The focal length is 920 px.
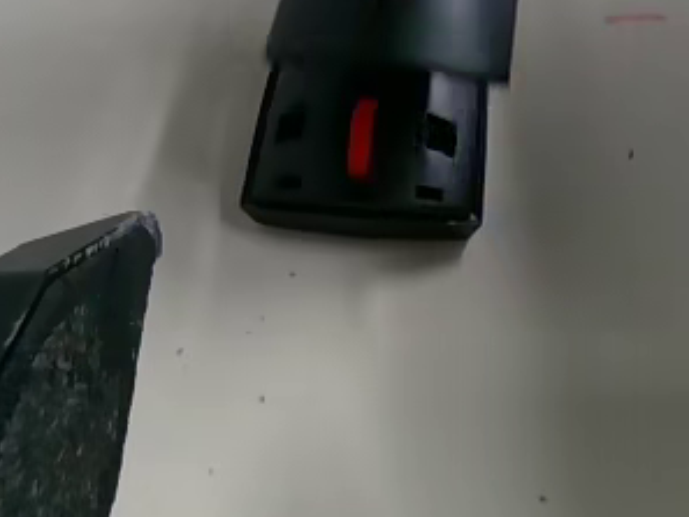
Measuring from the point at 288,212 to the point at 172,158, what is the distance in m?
0.046

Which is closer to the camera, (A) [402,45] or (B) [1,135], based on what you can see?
(A) [402,45]

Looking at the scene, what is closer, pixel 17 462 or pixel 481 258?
pixel 17 462

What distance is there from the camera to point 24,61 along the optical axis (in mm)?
279

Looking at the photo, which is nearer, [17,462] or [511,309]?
[17,462]

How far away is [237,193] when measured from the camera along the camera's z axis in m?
0.232

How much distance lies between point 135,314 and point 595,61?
0.205 meters

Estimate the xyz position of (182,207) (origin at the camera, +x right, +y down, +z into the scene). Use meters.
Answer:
(-0.040, -0.013, 0.230)

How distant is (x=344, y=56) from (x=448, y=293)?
5.7 cm

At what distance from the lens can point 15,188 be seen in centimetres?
23.7

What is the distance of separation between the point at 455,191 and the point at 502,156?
3.4 cm

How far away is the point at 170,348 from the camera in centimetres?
19.9

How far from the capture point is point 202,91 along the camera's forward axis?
0.263 m

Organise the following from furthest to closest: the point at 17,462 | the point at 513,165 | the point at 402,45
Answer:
the point at 513,165, the point at 402,45, the point at 17,462

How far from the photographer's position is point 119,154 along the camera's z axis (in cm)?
24.5

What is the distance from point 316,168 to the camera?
0.213 metres

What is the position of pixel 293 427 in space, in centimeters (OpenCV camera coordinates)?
(-1.0, 3.2, 18.4)

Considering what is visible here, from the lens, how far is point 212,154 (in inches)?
9.57

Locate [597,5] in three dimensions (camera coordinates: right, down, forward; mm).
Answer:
(83, -83, 290)

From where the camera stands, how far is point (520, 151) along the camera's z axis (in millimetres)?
239

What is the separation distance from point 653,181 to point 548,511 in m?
0.098

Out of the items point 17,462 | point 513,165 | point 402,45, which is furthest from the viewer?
point 513,165

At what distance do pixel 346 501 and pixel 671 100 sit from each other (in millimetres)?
151
